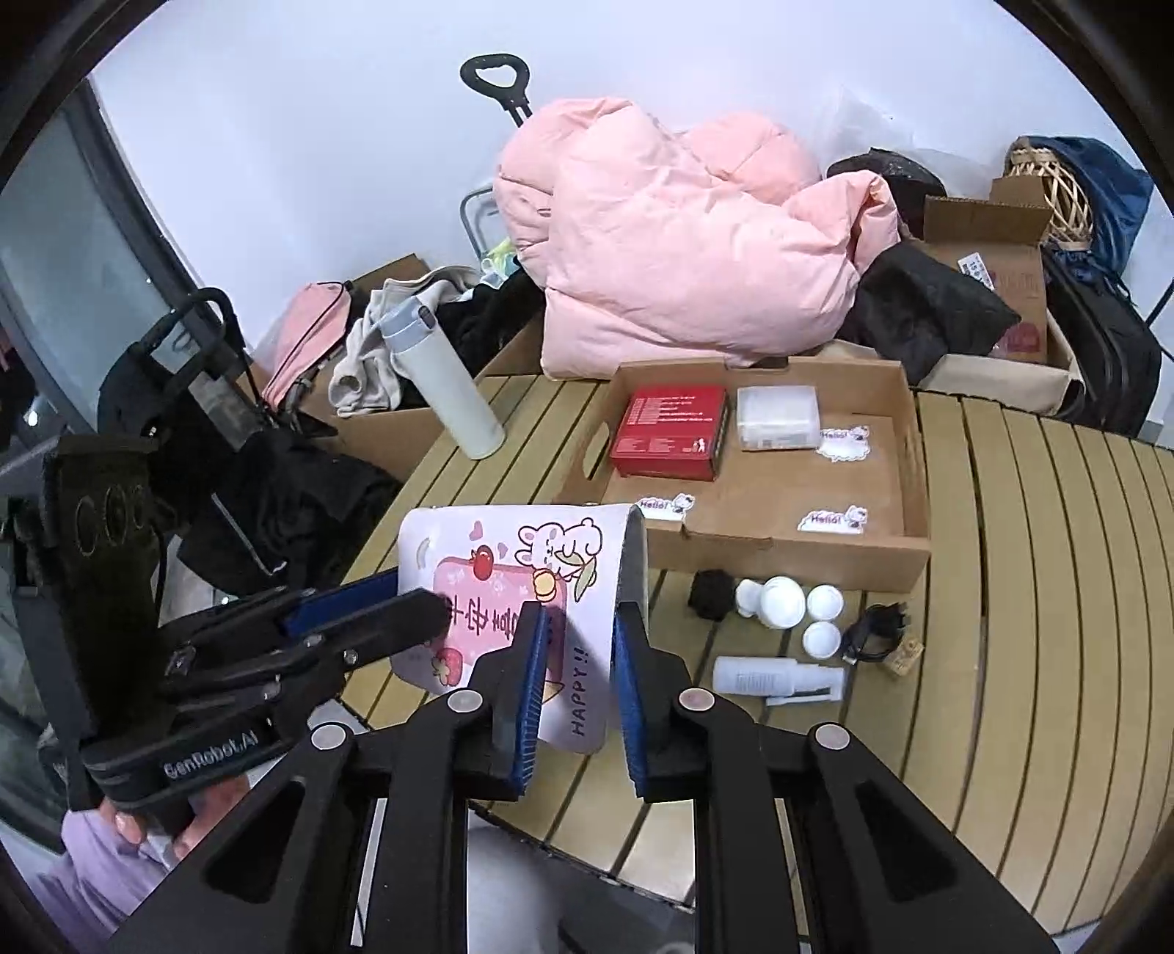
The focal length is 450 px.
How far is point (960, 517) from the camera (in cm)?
30.3
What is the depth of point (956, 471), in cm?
32.9
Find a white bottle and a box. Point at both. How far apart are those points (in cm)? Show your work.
White bottle: at (422, 352), depth ≈ 47.1 cm
Box: at (752, 518), depth ≈ 39.0 cm
Gap in the image plane ≈ 38.2 cm
Depth gap = 47.1 − 39.0 = 8.1 cm
Straight-line distance = √(gap in the image plane² + depth gap²) = √(38.2² + 8.1²) = 39.0 cm
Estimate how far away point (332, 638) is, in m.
0.122
